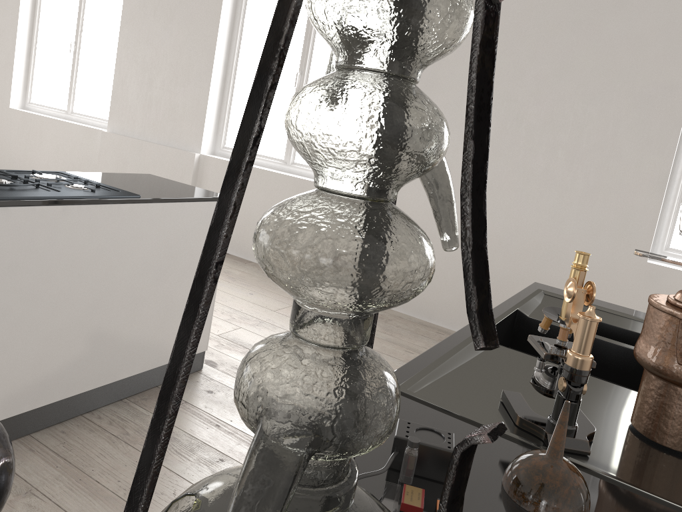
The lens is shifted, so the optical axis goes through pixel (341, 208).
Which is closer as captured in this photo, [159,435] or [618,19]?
[159,435]

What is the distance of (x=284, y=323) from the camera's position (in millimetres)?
3819

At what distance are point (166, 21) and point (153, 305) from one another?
3.97 m

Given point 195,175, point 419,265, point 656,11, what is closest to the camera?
point 419,265

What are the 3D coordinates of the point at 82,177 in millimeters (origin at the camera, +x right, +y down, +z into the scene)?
(-1153, -142, 2630)

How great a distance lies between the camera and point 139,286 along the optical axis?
2.46 metres

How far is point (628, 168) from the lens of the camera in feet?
12.2

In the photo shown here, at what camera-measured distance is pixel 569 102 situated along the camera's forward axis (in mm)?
3897

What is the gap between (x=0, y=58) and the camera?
23.3 feet

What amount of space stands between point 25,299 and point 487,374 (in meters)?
1.62

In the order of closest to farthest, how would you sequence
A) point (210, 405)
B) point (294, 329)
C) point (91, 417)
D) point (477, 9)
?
point (477, 9)
point (294, 329)
point (91, 417)
point (210, 405)

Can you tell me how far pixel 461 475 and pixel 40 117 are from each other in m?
7.45

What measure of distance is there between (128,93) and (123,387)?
4.18 meters

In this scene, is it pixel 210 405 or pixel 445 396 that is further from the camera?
pixel 210 405

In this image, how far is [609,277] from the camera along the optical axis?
3807 millimetres

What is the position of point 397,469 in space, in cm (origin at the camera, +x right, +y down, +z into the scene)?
(7, 34, 77)

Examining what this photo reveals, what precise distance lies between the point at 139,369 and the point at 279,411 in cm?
249

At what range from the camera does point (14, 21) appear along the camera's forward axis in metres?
6.96

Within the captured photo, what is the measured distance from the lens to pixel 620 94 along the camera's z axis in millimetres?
3743

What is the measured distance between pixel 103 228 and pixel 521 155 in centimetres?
285

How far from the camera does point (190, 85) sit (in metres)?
5.58

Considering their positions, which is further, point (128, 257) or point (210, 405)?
point (210, 405)

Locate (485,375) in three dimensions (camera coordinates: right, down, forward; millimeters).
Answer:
(286, 329, 1166)
